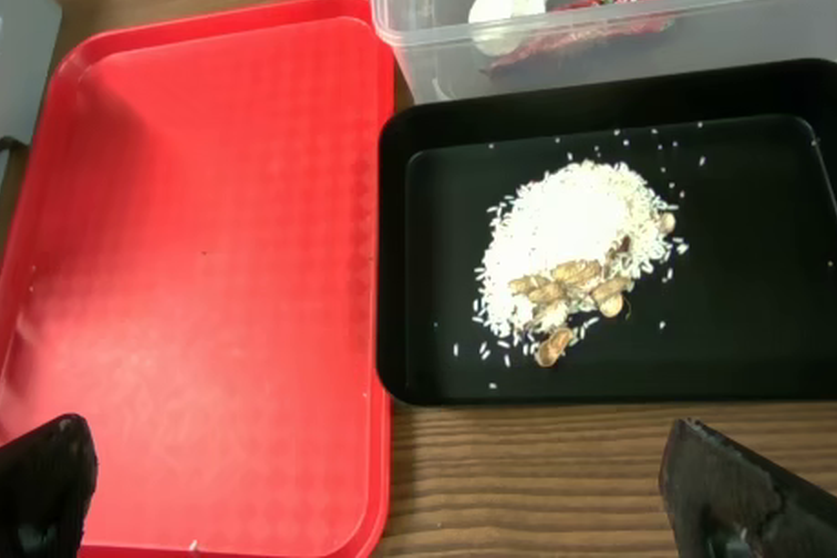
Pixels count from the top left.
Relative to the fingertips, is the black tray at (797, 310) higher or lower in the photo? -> Higher.
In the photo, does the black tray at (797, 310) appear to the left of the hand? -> No.
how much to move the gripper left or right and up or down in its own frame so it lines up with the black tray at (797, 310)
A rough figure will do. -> Right 0.22m; down 0.10m.
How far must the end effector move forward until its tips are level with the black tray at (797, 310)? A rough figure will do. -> Around 0.20m.
